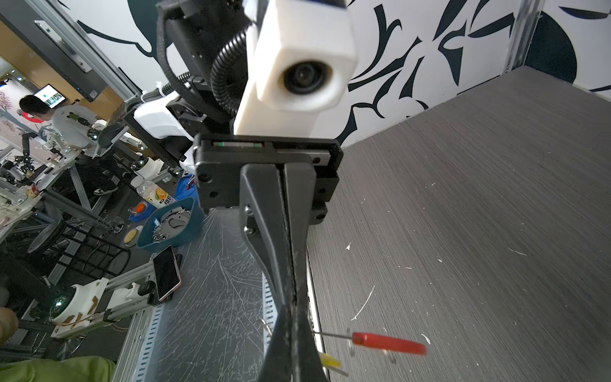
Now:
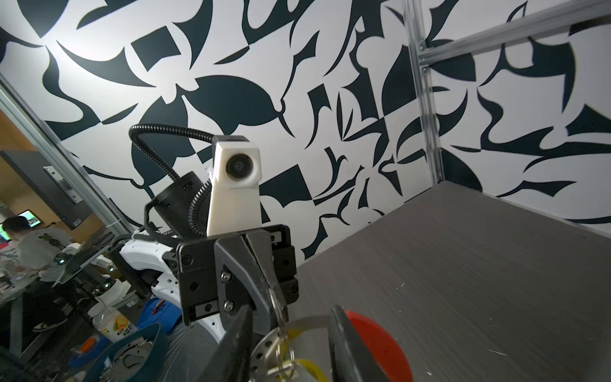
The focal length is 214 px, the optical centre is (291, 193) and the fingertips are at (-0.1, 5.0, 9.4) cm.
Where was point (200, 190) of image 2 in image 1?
[229, 45]
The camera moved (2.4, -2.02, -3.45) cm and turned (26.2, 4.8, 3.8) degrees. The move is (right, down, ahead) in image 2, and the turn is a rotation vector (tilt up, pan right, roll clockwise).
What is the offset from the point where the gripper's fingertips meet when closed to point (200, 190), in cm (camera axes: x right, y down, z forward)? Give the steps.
In image 1: (229, 45)
Lens distortion: small, but non-square pixels can throw off triangulation
Estimated depth ≈ 23.4 cm
Right of the camera = (x - centre x) · depth / focal length = (200 - 291) · 23.4 / 214 = -10.0 cm
Down from the camera = (y - centre y) · depth / focal length = (190 - 193) · 23.4 / 214 = -0.3 cm
From the fingertips = (right, down, depth) - fingertips = (-10.0, -0.3, 23.4) - (-0.1, 5.0, 9.4) = (-9.9, -5.3, 14.0) cm
Between the fingers? no
